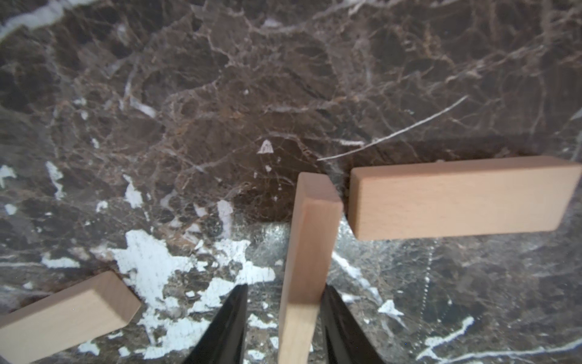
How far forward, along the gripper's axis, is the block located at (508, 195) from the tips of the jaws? 0.5 inches
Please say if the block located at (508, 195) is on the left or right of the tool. right
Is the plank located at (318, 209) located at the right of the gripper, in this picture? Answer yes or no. yes
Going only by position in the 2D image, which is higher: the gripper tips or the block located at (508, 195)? the block located at (508, 195)
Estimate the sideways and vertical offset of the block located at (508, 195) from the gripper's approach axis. 3.7 inches to the right, 1.8 inches up
